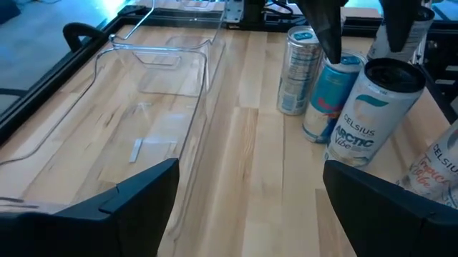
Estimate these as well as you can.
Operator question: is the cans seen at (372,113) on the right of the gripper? yes
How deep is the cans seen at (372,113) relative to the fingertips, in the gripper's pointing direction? The cans seen at (372,113) is 12.7 centimeters ahead.
